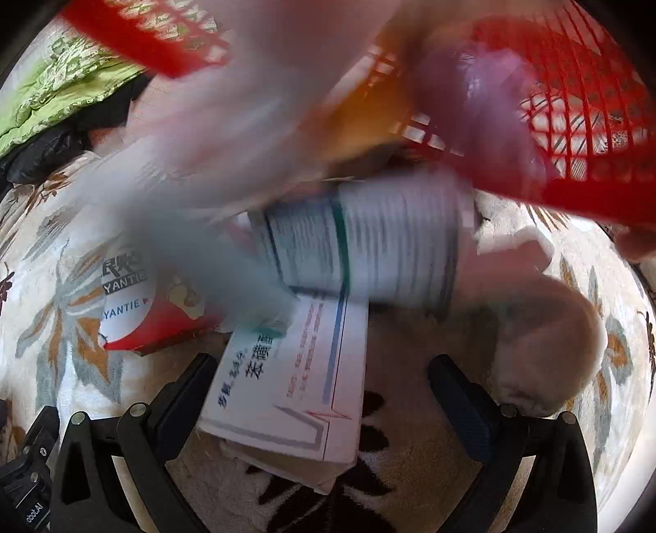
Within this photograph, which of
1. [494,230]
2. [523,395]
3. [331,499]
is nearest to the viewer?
[331,499]

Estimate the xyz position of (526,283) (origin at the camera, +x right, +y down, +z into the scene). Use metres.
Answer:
(0.128, 0.009, 0.126)

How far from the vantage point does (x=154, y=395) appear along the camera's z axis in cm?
8.4

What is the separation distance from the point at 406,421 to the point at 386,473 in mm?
24

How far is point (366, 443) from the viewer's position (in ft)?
0.26

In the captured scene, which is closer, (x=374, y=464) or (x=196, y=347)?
(x=374, y=464)

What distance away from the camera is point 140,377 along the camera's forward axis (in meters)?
0.09

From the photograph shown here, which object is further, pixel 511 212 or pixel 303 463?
pixel 511 212

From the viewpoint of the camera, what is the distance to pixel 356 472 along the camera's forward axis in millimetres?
71

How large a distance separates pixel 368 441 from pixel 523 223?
8.19 inches

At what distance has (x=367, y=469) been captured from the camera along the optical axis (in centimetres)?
7.1

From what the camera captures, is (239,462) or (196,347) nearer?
(239,462)

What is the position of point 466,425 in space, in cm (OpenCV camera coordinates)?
(4.9, 5.4, 6.5)

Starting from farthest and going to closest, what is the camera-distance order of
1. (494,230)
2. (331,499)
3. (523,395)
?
(494,230) → (523,395) → (331,499)

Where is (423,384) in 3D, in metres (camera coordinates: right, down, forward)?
(0.042, 0.051, 0.096)

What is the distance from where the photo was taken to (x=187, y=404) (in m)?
0.07

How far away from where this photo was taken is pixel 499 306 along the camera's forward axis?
12.0cm

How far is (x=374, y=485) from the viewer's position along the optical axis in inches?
2.62

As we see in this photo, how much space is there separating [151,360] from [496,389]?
169 mm

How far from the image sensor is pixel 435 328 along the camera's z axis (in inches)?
4.49

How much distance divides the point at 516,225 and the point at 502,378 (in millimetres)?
137

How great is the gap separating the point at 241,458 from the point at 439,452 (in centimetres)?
7.9
